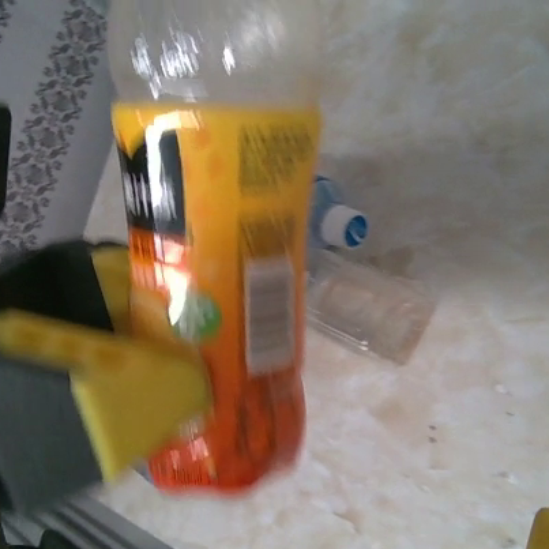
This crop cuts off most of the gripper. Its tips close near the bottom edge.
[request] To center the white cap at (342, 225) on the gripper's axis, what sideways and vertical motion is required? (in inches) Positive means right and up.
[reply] (2.3, -1.1)
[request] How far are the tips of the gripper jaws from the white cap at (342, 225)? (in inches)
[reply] 13.0
